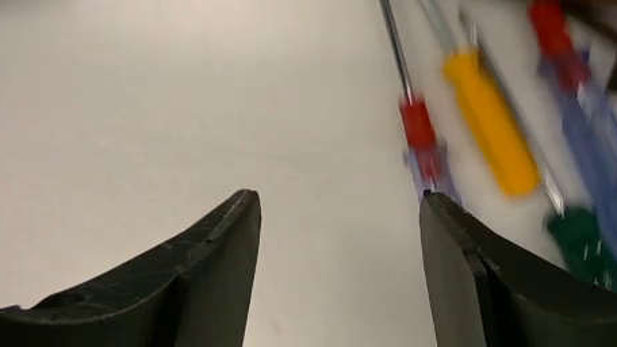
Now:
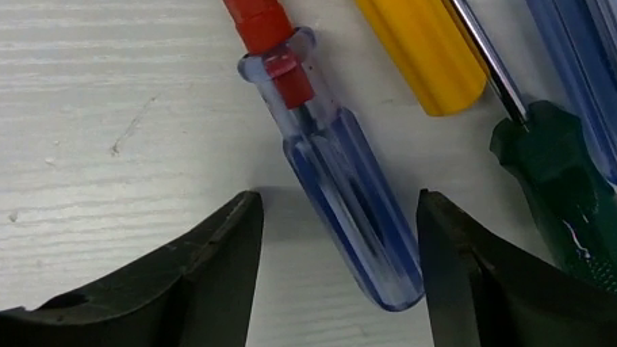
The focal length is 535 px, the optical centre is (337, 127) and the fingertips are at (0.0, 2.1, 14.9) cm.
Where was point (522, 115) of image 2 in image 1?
[558, 205]
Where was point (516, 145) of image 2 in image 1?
[556, 223]
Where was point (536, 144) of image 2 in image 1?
[568, 223]
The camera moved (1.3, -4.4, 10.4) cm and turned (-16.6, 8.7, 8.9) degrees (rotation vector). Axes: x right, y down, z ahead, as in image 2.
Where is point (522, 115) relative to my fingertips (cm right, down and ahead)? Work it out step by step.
Match in image 1: (558, 205)
Lens distortion: small
With the camera's turn undone = (558, 205) rotated by (16.6, -8.7, -8.9) degrees = (466, 22)
Disparity in y = 22 - 115 = -93 px
Pixels from centre = 22 - 127 = -105 px
Depth = (focal length * move down - pixels from centre * move ahead) / disparity = (535 * (-4.4) - (-105) * 10.4) / (-93) = (-2354 - (-1092)) / (-93) = -1262 / (-93) = 13.6 cm
Right of the camera = (x - centre x) * depth / focal length = (522 - 337) * 13.6 / 535 = 4.7 cm
Down from the camera = (y - centre y) * depth / focal length = (115 - 127) * 13.6 / 535 = -0.3 cm
Offset = (right, down, depth) - fingertips = (4.7, -0.3, 13.6) - (0.0, 2.1, 14.9) = (4.7, -2.4, -1.3) cm
Would closing now pinch that exact spot? no
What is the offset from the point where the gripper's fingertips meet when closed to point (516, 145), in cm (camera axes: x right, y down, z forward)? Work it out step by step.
Match in image 1: (556, 223)
Lens distortion: small
With the camera's turn undone = (556, 223) rotated by (16.6, -8.7, -8.9) degrees = (465, 39)
Disparity in y = 39 - 145 = -106 px
Pixels from centre = 39 - 127 = -88 px
Depth = (focal length * move down - pixels from centre * move ahead) / disparity = (535 * (-4.4) - (-88) * 10.4) / (-106) = (-2354 - (-915.2)) / (-106) = -1438.8 / (-106) = 13.6 cm
Right of the camera = (x - centre x) * depth / focal length = (516 - 337) * 13.6 / 535 = 4.6 cm
Down from the camera = (y - centre y) * depth / focal length = (145 - 127) * 13.6 / 535 = 0.5 cm
Offset = (right, down, depth) - fingertips = (4.6, 0.5, 13.6) - (0.0, 2.1, 14.9) = (4.6, -1.6, -1.3) cm
Would closing now pinch that exact spot? no
